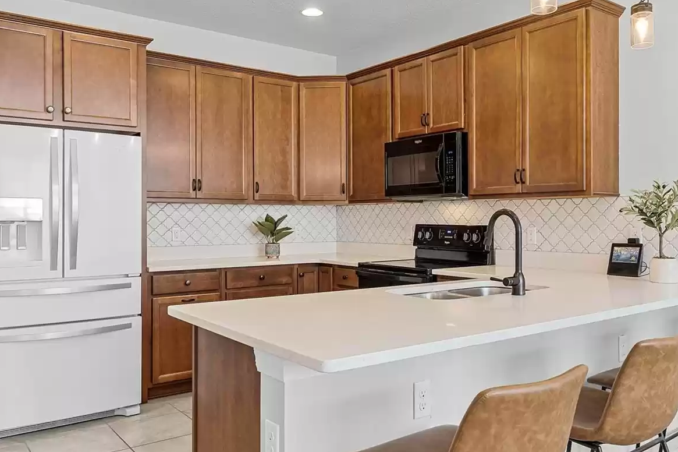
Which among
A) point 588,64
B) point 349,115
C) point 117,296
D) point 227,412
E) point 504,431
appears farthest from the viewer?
point 349,115

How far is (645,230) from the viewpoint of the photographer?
10.3 ft

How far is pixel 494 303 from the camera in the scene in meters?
2.09

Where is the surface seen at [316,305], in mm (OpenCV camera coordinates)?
(-75, 269, 2045)

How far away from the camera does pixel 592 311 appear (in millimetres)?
1880

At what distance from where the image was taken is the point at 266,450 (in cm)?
162

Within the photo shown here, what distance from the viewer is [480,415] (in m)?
1.26

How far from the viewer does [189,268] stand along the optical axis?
13.3 ft

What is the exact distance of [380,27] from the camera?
4564 millimetres

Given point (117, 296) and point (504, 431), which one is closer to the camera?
point (504, 431)

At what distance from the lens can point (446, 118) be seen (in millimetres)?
3999

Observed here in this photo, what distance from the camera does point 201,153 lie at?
4447mm

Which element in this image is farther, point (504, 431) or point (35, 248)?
point (35, 248)

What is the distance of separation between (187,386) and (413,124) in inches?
94.6

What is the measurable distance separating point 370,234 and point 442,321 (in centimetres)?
343

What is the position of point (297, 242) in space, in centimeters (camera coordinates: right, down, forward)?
(-36, 14, 531)

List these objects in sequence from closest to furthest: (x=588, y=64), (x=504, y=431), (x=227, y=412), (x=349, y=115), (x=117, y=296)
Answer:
(x=504, y=431) < (x=227, y=412) < (x=588, y=64) < (x=117, y=296) < (x=349, y=115)

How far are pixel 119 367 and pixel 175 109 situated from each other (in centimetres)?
180

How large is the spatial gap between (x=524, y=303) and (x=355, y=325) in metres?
0.76

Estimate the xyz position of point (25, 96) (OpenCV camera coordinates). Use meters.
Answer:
(-1.76, -0.73, 3.50)

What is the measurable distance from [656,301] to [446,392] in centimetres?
87

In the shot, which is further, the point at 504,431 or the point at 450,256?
the point at 450,256

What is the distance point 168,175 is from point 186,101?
1.82 ft
